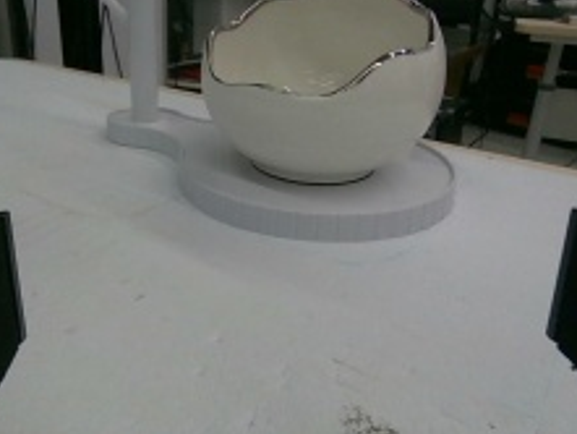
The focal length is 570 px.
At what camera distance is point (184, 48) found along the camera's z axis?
2.41 m

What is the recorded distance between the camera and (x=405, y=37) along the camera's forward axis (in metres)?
0.31

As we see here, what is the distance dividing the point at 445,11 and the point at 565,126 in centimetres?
112.4

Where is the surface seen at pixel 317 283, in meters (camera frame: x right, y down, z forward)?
(0.012, 0.029, 0.249)

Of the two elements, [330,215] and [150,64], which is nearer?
[330,215]

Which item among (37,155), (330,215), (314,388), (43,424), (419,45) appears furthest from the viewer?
(37,155)

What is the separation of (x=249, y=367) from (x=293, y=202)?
0.11 m

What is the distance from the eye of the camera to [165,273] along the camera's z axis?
24.9 centimetres

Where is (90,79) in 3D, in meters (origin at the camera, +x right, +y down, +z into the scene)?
(-0.212, -0.146, 0.583)

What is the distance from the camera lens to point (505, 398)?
19.3cm

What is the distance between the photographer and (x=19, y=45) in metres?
1.42

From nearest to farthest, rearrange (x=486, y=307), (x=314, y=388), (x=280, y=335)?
1. (x=314, y=388)
2. (x=280, y=335)
3. (x=486, y=307)

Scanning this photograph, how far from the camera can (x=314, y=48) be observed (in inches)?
13.41

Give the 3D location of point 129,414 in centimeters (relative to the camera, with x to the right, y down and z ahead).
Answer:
(-5.0, 6.1, 17.1)

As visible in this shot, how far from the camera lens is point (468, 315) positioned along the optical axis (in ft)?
0.77

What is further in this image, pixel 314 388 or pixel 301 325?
pixel 301 325

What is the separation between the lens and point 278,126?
0.28 metres

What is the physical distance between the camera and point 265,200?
0.958 ft

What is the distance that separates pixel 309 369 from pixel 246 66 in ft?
0.64

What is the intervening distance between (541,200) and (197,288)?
21.5 centimetres

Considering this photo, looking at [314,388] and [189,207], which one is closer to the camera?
[314,388]

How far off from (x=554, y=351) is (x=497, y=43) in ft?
6.85

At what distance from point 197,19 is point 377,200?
228.2 centimetres
